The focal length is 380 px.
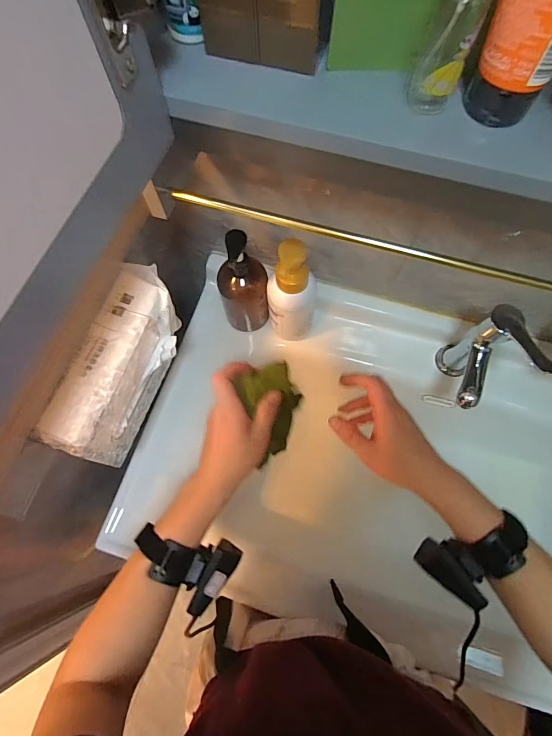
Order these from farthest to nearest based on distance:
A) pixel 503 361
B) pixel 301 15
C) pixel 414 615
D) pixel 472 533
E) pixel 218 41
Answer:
pixel 503 361 > pixel 414 615 > pixel 472 533 > pixel 218 41 > pixel 301 15

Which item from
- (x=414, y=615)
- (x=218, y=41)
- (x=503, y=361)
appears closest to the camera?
(x=218, y=41)

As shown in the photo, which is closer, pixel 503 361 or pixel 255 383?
pixel 255 383

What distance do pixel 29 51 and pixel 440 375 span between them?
0.660 meters

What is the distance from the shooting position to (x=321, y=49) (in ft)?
0.976

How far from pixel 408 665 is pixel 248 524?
0.326 metres

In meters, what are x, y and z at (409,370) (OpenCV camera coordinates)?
(0.234, 0.005, 0.669)

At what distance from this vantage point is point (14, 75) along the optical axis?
1.260 ft

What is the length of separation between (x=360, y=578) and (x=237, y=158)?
0.645 meters

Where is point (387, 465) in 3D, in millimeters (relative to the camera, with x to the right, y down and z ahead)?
(113, 99, 387)

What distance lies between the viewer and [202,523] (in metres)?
0.383

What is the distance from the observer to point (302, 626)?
0.455 metres

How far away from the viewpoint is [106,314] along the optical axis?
0.450 metres

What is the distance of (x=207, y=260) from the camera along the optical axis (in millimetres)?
668

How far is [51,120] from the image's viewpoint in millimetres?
419

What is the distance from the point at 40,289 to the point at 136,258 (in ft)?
1.375

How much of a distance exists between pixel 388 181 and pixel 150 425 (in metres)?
0.482

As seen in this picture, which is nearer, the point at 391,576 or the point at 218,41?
the point at 218,41

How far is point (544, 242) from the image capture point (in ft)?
1.547

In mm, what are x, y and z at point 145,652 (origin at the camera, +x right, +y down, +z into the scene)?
(-120, 262, 351)

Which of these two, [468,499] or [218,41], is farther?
[468,499]

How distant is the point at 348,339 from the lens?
2.259 feet

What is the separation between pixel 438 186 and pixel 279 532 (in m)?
0.588
